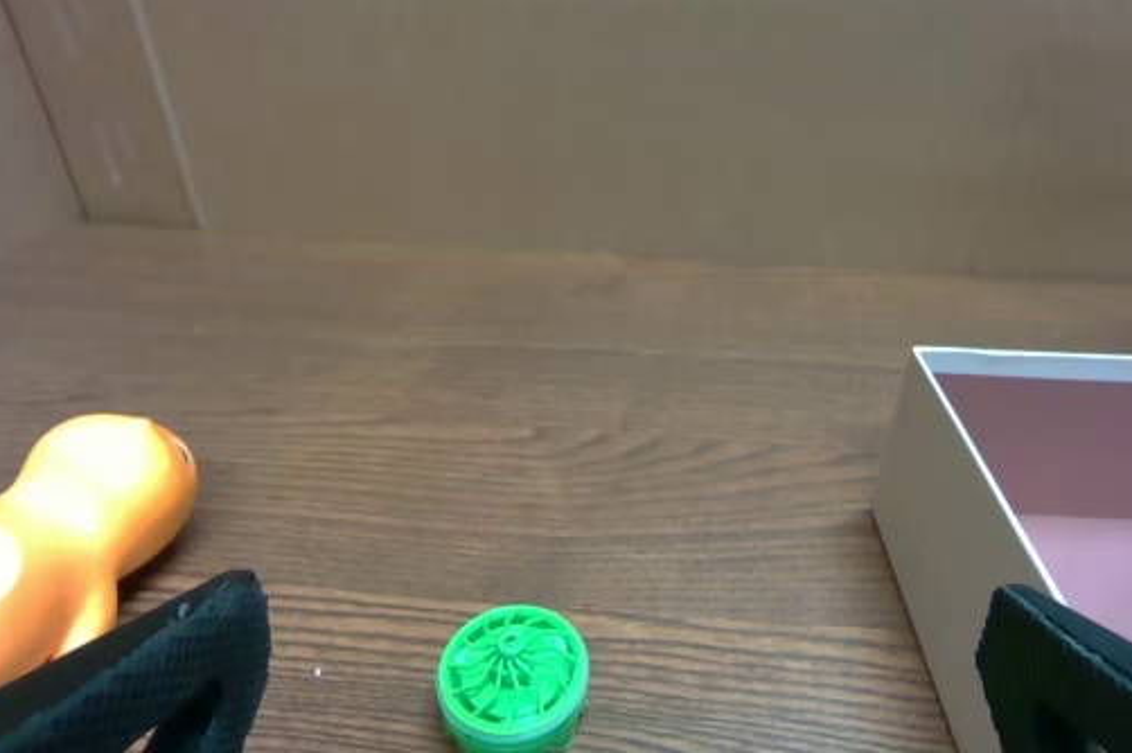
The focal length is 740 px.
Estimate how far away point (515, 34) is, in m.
0.53
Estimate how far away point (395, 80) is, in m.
0.55
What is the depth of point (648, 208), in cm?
59.0
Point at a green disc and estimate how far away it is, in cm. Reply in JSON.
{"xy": [515, 672], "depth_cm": 24.2}
